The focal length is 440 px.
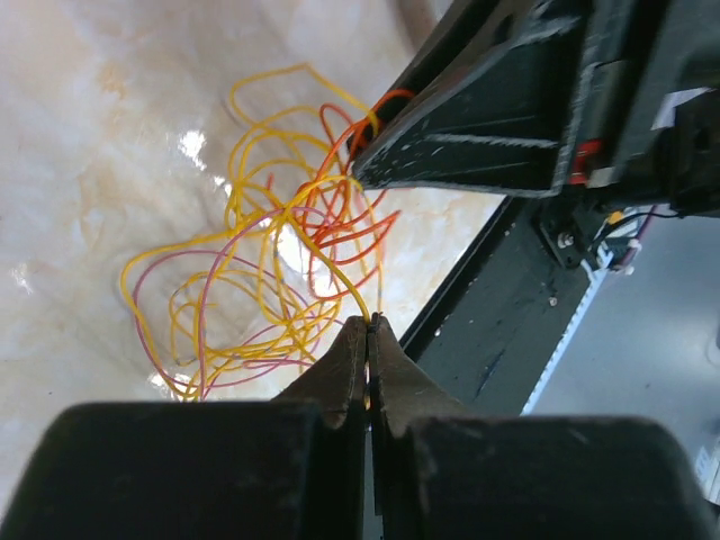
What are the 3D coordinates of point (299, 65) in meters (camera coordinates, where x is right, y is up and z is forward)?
(-0.036, 0.113, 0.242)

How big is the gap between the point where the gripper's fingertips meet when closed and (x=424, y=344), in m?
0.158

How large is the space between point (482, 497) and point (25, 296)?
20.7 centimetres

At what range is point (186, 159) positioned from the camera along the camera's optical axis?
210mm

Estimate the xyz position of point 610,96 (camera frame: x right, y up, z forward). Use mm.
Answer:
(77, 55, 137)

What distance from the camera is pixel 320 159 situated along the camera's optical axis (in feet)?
0.823

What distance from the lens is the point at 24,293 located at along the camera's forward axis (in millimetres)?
176

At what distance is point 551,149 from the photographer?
0.158 metres

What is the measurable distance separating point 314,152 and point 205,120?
6.1cm

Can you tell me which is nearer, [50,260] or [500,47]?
[500,47]

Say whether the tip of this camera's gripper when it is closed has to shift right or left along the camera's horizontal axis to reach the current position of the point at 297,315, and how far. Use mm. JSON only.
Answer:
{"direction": "left", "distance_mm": 38}

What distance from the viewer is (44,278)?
0.590ft

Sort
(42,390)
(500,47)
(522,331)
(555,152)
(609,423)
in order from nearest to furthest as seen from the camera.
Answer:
(609,423) < (500,47) < (555,152) < (42,390) < (522,331)

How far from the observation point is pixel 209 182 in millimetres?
217

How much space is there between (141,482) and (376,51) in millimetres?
284

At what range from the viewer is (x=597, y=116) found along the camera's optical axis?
0.469 ft

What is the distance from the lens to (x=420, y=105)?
0.154 metres

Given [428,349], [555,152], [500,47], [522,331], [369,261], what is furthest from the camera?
[522,331]

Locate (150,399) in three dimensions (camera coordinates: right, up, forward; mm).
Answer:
(-101, -61, 205)

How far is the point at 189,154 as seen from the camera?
211mm

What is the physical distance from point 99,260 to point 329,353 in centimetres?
13.8

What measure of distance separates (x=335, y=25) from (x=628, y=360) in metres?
0.425

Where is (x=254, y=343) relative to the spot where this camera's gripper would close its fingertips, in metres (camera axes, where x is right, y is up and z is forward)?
(-0.060, -0.019, 0.083)

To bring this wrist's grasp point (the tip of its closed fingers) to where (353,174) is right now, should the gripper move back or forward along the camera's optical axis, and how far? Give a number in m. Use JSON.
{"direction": "forward", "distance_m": 0.029}

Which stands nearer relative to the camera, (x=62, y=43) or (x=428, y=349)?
(x=62, y=43)

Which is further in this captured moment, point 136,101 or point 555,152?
point 136,101

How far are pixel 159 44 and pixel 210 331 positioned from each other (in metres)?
0.137
